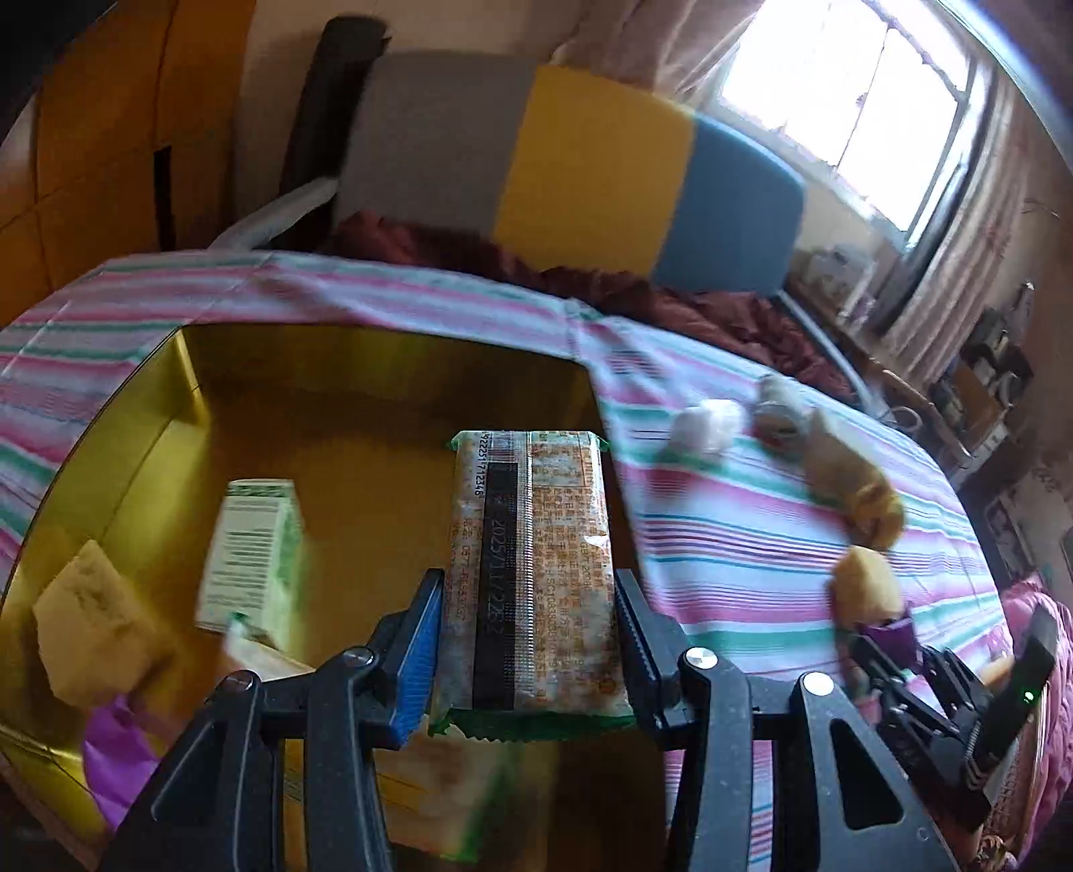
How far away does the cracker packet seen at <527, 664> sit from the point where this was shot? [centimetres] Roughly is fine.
9
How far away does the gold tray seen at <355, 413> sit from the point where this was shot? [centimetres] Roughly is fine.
23
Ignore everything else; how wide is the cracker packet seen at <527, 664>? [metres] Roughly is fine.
0.04
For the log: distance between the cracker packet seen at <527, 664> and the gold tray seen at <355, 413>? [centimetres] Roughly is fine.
19
